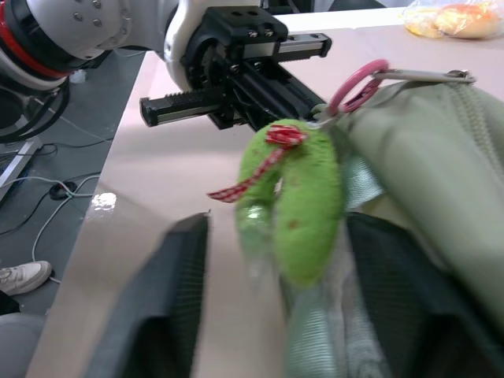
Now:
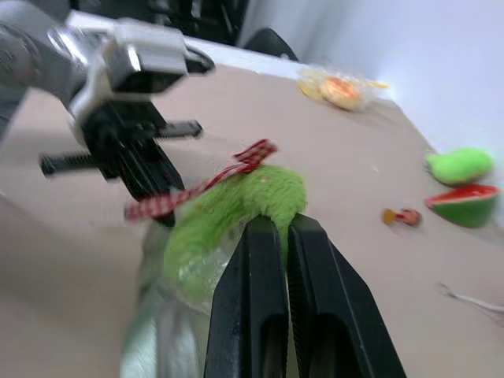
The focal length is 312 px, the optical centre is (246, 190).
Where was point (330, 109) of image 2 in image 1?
[453, 43]
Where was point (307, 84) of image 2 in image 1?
[417, 23]
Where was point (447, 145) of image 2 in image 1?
out of view
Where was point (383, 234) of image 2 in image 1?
out of view
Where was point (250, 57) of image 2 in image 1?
[341, 15]
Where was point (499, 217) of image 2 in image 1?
out of view
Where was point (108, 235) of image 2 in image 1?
[230, 216]
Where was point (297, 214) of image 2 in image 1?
on the gripper
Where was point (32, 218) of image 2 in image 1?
[151, 209]
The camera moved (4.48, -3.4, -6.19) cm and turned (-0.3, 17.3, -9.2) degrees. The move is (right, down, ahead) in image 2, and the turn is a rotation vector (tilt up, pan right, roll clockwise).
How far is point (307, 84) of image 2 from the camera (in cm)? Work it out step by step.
Match in image 1: (417, 23)
Lens distortion: small
With the camera's turn undone = (417, 23) rotated by (0.3, -17.3, 9.2) degrees = (331, 59)
Disparity in y = 59 - 84 = -25 px
Pixels from centre = 59 - 190 = -131 px
Depth = (focal length × move down - pixels from centre × move ahead) / disparity = (312 × (-3.4) - (-131) × (-6.19)) / (-25) = (-1060.8 - 810.89) / (-25) = -1871.69 / (-25) = 74.9 cm
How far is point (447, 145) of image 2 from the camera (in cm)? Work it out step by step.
Match in image 1: out of view, so can't triangulate
Estimated depth ≈ 68.6 cm
